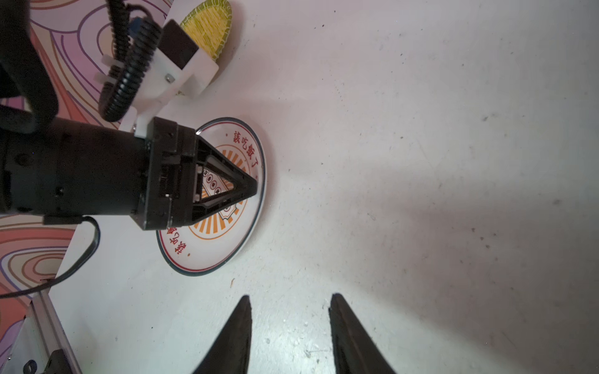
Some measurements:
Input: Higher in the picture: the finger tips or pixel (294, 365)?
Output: the finger tips
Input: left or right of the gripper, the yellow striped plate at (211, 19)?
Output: left
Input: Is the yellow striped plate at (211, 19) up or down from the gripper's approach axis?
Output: up
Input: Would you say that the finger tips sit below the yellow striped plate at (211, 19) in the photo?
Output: yes
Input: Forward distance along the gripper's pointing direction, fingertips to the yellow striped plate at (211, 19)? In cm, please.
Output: approximately 38.6 centimetres
